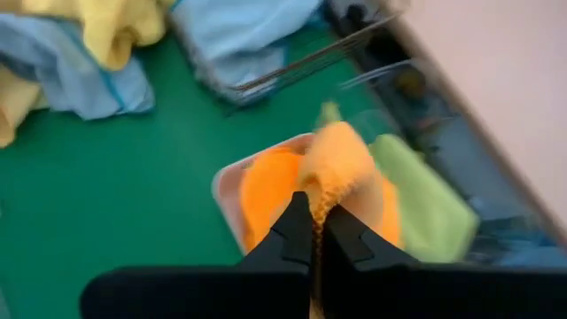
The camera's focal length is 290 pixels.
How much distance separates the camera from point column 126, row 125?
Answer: Approx. 37.7 cm
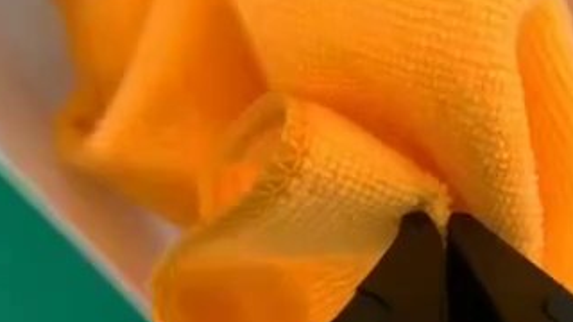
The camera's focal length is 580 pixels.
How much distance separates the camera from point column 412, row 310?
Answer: Approx. 6.9 cm
